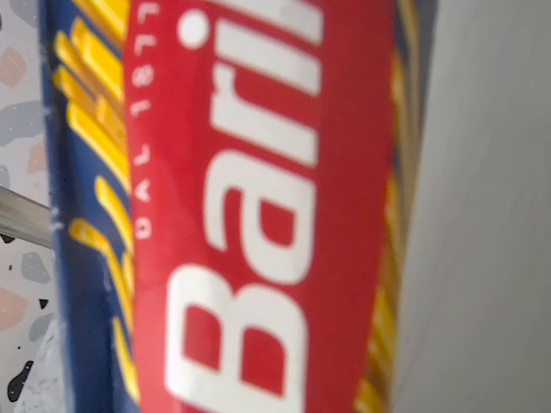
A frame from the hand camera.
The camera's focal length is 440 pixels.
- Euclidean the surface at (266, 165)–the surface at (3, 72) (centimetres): 46
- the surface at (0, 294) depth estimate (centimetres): 43
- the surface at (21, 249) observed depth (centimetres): 44
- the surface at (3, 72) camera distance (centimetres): 41
